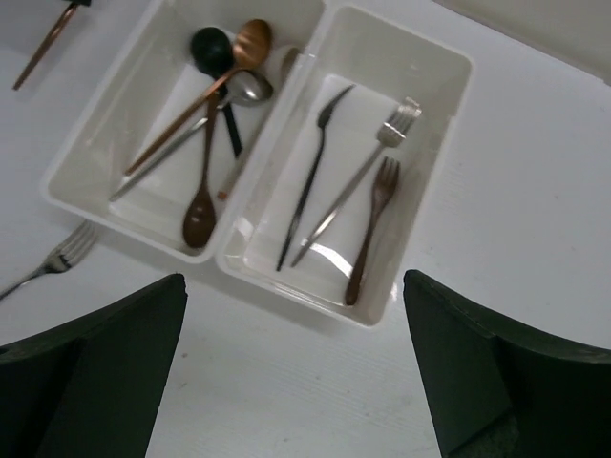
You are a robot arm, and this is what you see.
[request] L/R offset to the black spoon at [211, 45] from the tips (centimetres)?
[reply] Laterally, the black spoon at [211, 45] lies away from the gripper tips by 9.3 centimetres left.
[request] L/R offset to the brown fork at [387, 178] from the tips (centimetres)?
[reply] Laterally, the brown fork at [387, 178] lies away from the gripper tips by 9.1 centimetres right.
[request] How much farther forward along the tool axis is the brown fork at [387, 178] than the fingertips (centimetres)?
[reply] Only counting the approach direction, the brown fork at [387, 178] is forward of the fingertip plane by 21.9 centimetres.
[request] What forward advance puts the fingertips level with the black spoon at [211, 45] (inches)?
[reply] Only counting the approach direction, the black spoon at [211, 45] is forward of the fingertip plane by 12.5 inches.
